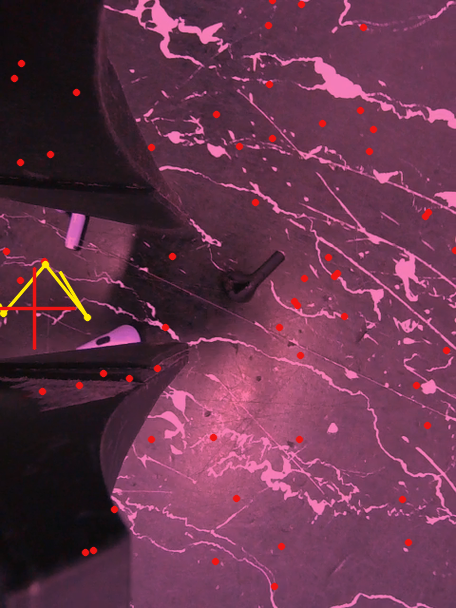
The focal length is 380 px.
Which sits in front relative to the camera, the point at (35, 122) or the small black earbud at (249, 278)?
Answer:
When the point at (35, 122) and the small black earbud at (249, 278) are compared by distance to the camera, the closer is the point at (35, 122).
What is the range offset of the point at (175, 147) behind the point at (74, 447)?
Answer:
The point at (175, 147) sits deeper in the scene than the point at (74, 447), by 0.139 m.
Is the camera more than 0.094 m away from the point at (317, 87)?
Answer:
Yes
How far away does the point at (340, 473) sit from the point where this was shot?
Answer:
The distance from the camera to the point at (340, 473) is 0.175 m.
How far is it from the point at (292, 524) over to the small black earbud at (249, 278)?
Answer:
The distance of the point at (292, 524) from the small black earbud at (249, 278) is about 0.118 m.
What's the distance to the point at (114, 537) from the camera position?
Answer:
The camera sees the point at (114, 537) at a depth of 0.036 m.
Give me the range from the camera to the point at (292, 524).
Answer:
The camera is separated from the point at (292, 524) by 0.175 m.
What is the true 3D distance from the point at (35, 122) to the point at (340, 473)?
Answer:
The actual distance between the point at (35, 122) and the point at (340, 473) is close to 0.180 m.
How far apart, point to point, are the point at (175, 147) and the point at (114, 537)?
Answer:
The point at (175, 147) and the point at (114, 537) sit about 0.184 m from each other.
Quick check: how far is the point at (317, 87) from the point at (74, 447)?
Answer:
Measured in 3D, the distance from the point at (317, 87) to the point at (74, 447) is 0.198 m.
